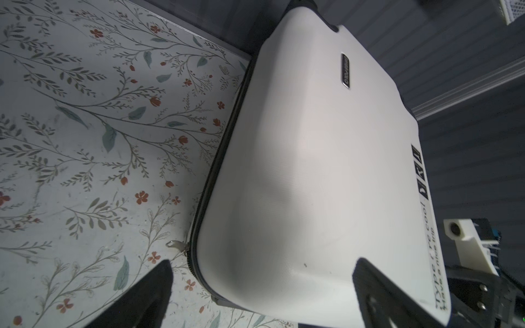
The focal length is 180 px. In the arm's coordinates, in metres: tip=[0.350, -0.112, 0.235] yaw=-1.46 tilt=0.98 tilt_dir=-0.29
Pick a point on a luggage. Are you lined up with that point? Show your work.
Luggage: pixel (316, 198)
Going straight down, the gripper lands at: (228, 264)
Offset right in the picture: about 0.054 m
Offset up in the picture: about 0.042 m
Picture right, in the arm's axes = (cos(yaw), sin(yaw)) = (cos(-1.46), sin(-1.46)) = (0.111, -0.994)
Picture up, in the arm's axes = (-sin(yaw), cos(yaw)) = (0.994, 0.111)
Move = offset right * picture right + offset up * picture up = 0.054 * (0.111, -0.994) + 0.042 * (0.994, 0.111) = (0.048, -0.049) m
Target = tip + move = (0.350, -0.112) + (0.048, -0.049) = (0.398, -0.161) m
Length of the move = sqrt(0.048^2 + (-0.049)^2) = 0.069 m
Lined up (within 0.02 m)? 0.069 >= 0.02, so no
